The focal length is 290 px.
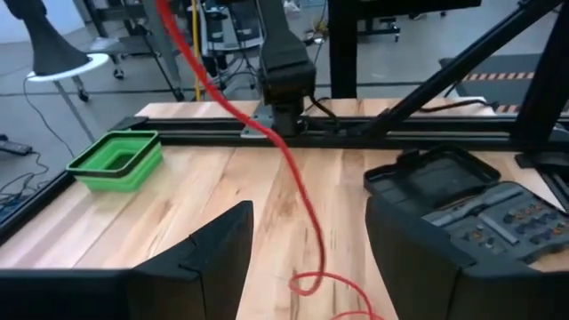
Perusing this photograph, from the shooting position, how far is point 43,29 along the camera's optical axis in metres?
1.380

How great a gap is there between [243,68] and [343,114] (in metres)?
2.185

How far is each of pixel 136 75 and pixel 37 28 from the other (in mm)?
1958

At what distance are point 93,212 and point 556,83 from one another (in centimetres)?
65.8

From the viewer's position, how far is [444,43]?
2.883 metres

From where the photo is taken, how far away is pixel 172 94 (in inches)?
103.92

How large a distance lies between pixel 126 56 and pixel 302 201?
4.378 meters

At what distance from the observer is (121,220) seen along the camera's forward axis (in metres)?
0.413

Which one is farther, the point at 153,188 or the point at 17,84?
the point at 17,84

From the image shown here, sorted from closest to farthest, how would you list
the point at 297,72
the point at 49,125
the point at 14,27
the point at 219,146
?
the point at 297,72 < the point at 219,146 < the point at 49,125 < the point at 14,27

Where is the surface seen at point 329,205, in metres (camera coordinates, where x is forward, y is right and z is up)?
(0.386, 0.057, -0.057)

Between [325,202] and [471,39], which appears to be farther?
[471,39]

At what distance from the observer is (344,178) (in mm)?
426

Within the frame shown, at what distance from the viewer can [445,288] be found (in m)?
0.062

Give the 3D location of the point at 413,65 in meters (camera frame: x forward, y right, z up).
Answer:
(2.541, 1.127, 0.865)

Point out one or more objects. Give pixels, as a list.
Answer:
- thin red cord (277, 140)

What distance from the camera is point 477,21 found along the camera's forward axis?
3.274 m

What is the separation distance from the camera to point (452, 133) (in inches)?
18.24
